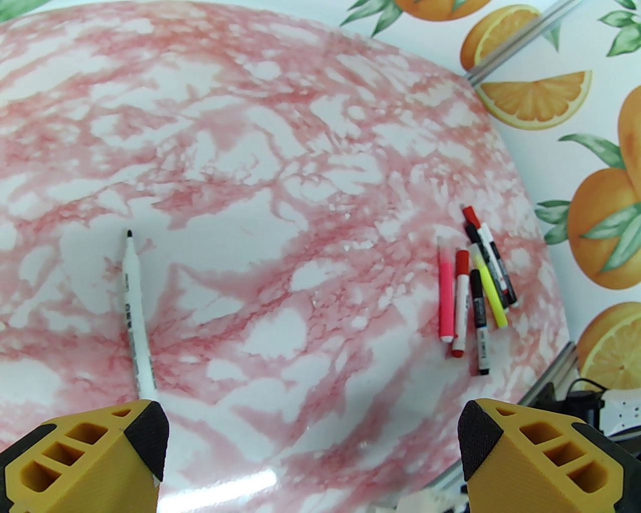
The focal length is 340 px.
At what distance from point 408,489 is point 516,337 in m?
0.303

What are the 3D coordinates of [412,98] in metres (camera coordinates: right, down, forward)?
(0.176, -0.276, 0.519)

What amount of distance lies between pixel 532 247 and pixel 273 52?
592 mm

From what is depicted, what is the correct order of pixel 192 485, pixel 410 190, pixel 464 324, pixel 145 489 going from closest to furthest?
pixel 145 489 → pixel 192 485 → pixel 464 324 → pixel 410 190

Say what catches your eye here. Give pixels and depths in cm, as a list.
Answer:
- table [280,151]: 34.4 cm

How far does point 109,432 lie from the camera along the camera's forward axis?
0.067 meters

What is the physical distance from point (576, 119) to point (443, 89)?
34.0cm

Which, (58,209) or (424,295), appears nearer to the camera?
(58,209)

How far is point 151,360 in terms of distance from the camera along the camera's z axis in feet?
0.704

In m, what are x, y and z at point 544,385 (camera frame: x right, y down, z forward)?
(0.428, 0.232, 0.468)

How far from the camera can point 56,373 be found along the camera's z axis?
0.597 feet

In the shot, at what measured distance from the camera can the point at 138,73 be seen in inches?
11.45

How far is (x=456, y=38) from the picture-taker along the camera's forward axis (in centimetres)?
59.3

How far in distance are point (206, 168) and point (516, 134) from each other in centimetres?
75.1

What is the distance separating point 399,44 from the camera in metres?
0.601

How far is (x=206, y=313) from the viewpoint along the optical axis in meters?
0.257

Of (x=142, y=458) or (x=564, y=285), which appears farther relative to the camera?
(x=564, y=285)

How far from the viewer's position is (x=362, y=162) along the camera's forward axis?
39.6cm
